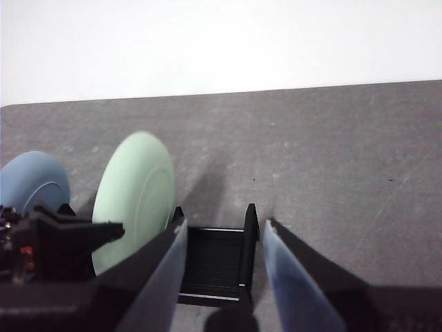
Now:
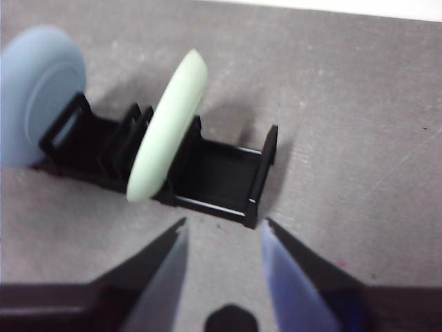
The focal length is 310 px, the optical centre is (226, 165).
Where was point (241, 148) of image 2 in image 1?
[224, 229]
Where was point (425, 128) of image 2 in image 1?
[391, 180]
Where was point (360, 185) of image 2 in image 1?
[345, 246]
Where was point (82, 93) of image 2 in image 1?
[67, 203]
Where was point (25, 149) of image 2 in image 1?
hidden
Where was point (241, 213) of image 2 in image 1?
[234, 298]
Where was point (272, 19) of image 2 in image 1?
[235, 104]
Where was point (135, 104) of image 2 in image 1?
hidden
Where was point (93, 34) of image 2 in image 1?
[74, 143]
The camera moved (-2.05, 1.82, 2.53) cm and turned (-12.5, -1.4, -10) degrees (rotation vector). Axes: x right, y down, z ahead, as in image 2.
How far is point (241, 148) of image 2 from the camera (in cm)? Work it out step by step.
Same point in image 1: (224, 229)
Lens distortion: small
Without the rotation = (224, 229) rotated by (12.5, 1.4, 10) degrees = (227, 160)
Disparity in x = 227 - 241 = -14 px
Pixels from centre = 227 - 226 = 1 px
Depth = (focal length · move right - pixels from centre · move ahead) / disparity = (310 · (-2.05) - 1 · 2.53) / (-14) = (-635.5 - 2.53) / (-14) = -638.03 / (-14) = 45.6 cm
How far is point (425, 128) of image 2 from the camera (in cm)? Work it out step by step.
Same point in image 1: (391, 180)
Lens distortion: small
Without the rotation = (391, 180) rotated by (12.5, 1.4, 10) degrees = (402, 142)
Disparity in x = 402 - 425 = -23 px
Pixels from centre = 402 - 226 = 176 px
Depth = (focal length · move right - pixels from centre · move ahead) / disparity = (310 · (-2.05) - 176 · 2.53) / (-23) = (-635.5 - 445.28) / (-23) = -1080.78 / (-23) = 47.0 cm
